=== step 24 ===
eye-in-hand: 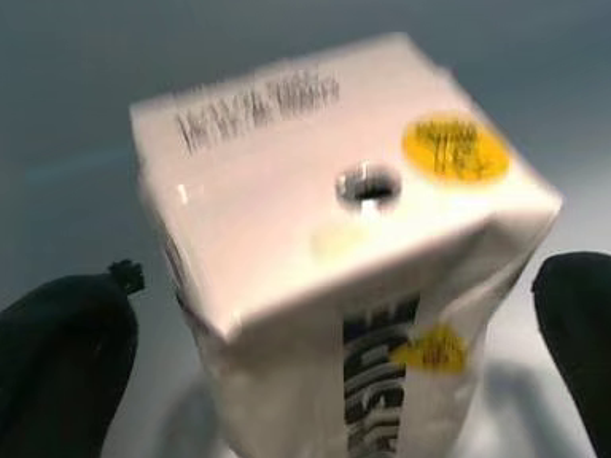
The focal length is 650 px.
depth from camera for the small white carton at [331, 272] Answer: Roughly 2.9 inches.
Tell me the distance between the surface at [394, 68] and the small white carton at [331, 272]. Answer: Roughly 1.6 inches.
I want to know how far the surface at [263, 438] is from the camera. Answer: Roughly 3.6 inches.
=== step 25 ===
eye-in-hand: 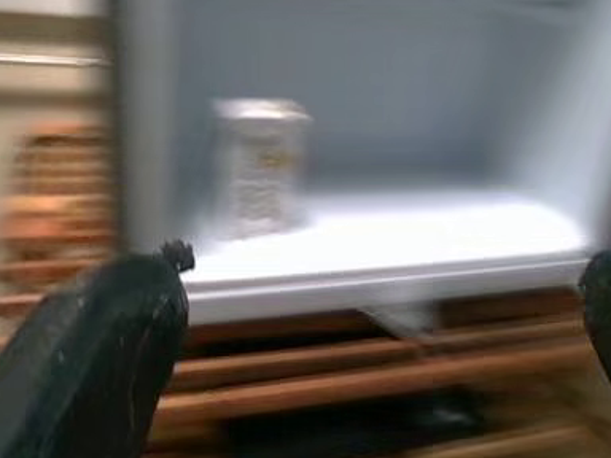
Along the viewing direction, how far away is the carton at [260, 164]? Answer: Roughly 17.8 inches.
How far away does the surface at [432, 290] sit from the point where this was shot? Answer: Roughly 18.9 inches.
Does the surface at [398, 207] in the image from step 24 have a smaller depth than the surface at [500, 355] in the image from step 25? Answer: Yes.
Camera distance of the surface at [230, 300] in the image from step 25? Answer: Roughly 17.1 inches.
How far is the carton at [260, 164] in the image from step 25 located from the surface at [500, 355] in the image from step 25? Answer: Roughly 8.5 inches.
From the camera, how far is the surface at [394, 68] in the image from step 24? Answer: Roughly 3.9 inches.
